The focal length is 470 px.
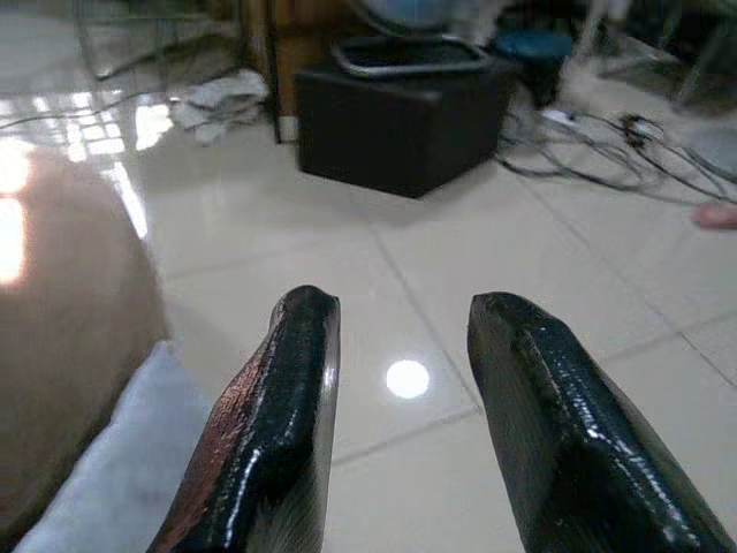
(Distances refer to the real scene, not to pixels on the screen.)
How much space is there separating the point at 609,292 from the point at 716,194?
58.3 centimetres

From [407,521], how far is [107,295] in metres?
0.55

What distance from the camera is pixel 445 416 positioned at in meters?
0.85

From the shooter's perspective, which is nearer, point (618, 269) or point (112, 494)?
point (112, 494)

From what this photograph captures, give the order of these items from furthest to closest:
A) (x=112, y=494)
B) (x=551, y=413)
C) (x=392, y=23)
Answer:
1. (x=392, y=23)
2. (x=112, y=494)
3. (x=551, y=413)

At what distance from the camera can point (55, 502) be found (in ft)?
1.30

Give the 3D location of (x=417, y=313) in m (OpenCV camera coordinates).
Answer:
(0.103, 0.086, 0.993)

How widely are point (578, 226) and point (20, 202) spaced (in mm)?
1158

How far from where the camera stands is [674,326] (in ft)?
3.26

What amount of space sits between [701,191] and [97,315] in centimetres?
151.2

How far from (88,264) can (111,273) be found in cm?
2.8

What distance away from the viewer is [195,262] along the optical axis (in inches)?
41.44

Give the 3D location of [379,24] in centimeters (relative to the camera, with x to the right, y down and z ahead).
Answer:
(2.4, -56.0, 104.8)

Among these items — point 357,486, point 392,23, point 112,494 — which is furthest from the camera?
point 392,23

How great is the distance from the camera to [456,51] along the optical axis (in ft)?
3.87

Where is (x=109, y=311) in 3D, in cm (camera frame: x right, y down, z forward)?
(-31.0, 4.6, 55.8)

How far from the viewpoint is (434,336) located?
0.96 m

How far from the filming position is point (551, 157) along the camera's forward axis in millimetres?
1411

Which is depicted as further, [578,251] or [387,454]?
[578,251]

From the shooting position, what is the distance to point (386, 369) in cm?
90.7

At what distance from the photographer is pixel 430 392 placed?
882 millimetres

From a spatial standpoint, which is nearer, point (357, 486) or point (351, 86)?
point (357, 486)

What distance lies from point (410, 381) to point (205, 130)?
1.00 meters
